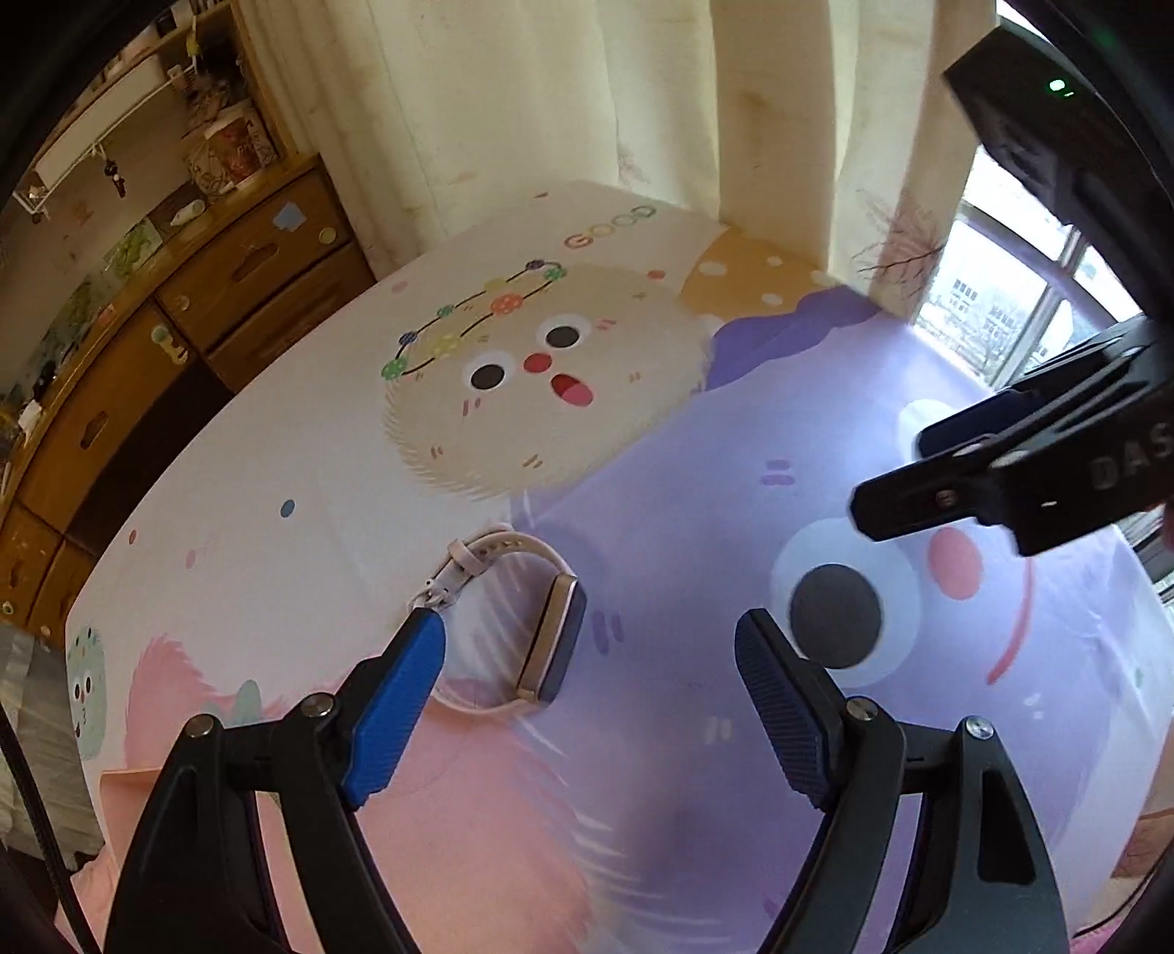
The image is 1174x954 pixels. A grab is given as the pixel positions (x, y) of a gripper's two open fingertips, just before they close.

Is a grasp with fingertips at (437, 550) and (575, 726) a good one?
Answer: Yes

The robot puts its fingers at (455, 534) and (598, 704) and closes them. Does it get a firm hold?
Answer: Yes

